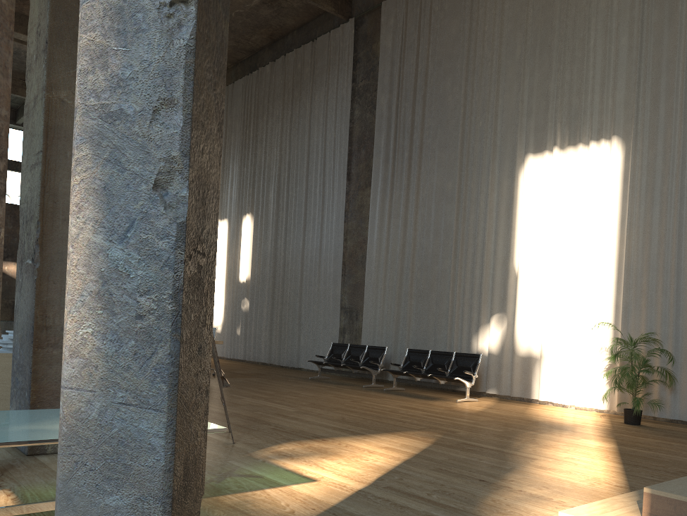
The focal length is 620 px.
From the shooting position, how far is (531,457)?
5.64 m

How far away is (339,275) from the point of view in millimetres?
15174

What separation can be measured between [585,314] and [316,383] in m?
5.32

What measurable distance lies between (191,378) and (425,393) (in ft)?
33.4

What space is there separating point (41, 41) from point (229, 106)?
15.6 metres

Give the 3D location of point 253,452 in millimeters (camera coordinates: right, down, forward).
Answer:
(-777, 1667, 5159)

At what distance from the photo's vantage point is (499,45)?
1225cm

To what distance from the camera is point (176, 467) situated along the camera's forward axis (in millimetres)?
1629

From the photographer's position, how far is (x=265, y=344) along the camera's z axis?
56.8 feet

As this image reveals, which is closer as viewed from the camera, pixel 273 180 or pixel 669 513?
pixel 669 513

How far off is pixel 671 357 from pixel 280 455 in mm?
6605

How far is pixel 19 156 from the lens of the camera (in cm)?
5160

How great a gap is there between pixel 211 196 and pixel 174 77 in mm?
343

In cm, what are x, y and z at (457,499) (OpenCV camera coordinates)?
(77, 161, 398)

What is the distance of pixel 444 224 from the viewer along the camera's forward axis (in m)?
12.7

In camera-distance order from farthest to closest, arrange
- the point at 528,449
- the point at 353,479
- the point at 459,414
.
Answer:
the point at 459,414 > the point at 528,449 > the point at 353,479

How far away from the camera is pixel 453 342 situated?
12.1 metres

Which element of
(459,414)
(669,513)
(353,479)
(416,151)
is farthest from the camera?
(416,151)

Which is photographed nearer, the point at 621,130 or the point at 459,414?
the point at 459,414

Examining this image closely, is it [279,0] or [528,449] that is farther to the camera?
[279,0]

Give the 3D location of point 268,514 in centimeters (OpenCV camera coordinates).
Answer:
(-44, 148, 344)

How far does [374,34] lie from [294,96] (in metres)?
3.11

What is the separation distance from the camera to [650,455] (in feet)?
19.9
